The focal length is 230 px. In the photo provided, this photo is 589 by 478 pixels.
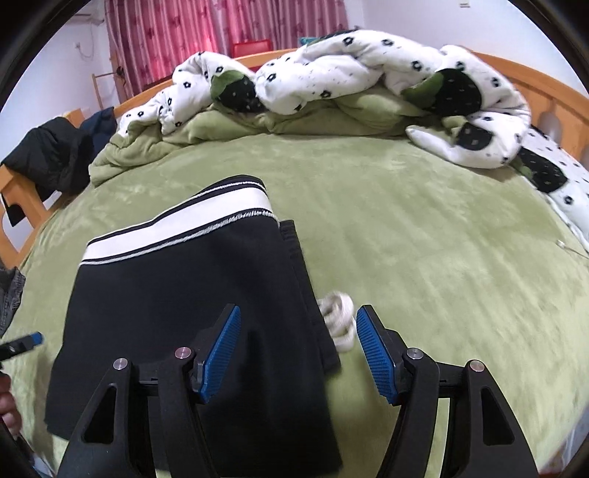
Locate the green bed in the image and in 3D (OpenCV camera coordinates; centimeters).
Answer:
(423, 239), at (15.0, -1.3, 24.4)

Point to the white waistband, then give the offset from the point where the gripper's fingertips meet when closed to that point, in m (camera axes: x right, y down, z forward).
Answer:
[177,228], offset (-0.116, -0.057, 0.061)

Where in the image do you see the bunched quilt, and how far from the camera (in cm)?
(331, 81), 38.5 cm

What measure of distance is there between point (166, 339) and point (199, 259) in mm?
71

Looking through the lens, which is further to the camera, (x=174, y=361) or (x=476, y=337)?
(x=476, y=337)

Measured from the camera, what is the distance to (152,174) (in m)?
0.498

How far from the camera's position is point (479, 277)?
0.637 feet

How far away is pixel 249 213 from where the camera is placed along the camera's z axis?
0.182 m

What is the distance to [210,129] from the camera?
54.2cm

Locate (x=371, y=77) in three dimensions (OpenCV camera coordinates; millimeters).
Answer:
(165, -395, 385)

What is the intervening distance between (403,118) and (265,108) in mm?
352

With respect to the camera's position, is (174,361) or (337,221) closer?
(174,361)

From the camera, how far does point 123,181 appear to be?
524mm

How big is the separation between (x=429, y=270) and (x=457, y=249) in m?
0.059

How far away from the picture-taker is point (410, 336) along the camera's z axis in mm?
169

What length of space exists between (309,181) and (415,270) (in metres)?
0.222

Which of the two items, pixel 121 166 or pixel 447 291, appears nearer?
pixel 447 291

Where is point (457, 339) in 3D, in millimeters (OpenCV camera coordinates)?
(143, 80, 156)

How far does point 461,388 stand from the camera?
54 mm

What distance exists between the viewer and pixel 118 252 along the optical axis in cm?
19.7
